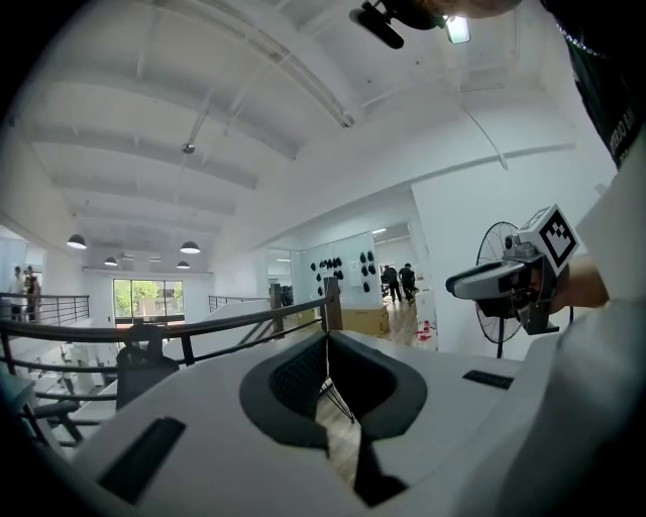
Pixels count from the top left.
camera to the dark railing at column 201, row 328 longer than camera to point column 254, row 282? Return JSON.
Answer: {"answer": false}
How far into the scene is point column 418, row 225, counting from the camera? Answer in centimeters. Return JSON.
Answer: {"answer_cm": 299.7}
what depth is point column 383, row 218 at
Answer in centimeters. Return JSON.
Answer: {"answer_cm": 351.0}
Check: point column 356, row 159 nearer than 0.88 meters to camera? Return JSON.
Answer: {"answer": false}
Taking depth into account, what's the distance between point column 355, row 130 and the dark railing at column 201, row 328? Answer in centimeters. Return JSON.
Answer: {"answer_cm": 277.1}
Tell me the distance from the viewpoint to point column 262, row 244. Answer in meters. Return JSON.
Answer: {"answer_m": 3.229}
